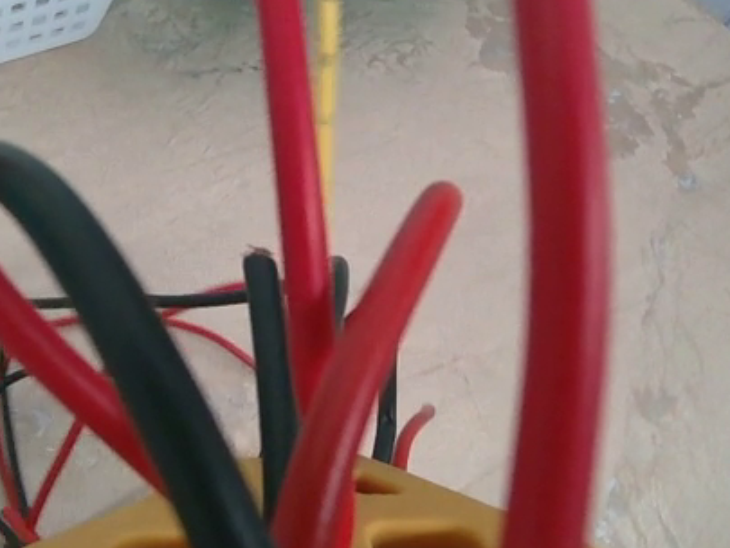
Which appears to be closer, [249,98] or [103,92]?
[103,92]

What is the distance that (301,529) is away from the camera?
60 millimetres

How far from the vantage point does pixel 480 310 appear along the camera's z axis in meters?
0.337

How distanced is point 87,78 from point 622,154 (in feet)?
1.011

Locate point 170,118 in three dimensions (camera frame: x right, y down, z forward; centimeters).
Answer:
(-9.3, -7.5, 32.5)

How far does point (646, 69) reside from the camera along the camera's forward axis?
19.15 inches

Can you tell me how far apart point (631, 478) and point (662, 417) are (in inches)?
1.52

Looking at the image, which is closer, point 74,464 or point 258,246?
point 74,464

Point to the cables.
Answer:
(554, 161)

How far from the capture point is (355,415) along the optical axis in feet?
0.209

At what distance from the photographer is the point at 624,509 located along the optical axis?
31.5 centimetres

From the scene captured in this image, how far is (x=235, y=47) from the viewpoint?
1.188ft

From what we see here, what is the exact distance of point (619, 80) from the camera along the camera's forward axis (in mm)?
470

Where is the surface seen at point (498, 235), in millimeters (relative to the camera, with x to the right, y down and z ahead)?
(67, -20, 365)

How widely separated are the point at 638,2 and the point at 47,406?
491 millimetres

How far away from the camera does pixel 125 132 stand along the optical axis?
1.024ft

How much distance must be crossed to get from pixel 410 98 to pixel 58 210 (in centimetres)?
35.4

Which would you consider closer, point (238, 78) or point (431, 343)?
point (431, 343)
